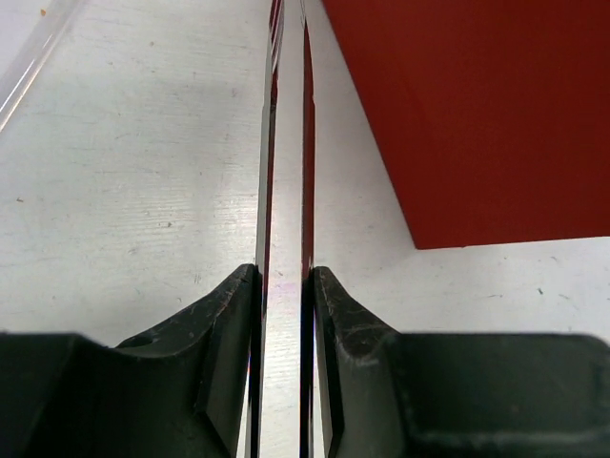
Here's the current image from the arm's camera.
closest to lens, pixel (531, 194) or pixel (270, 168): pixel (531, 194)
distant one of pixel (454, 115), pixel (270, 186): pixel (270, 186)
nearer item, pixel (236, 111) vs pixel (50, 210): pixel (50, 210)
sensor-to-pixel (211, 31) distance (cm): 30
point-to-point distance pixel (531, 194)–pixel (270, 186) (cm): 19
